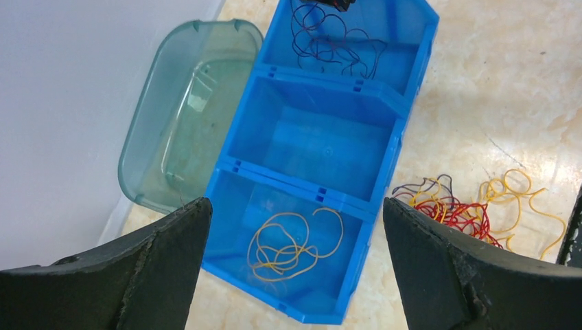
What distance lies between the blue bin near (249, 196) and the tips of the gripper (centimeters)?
About 39 centimeters
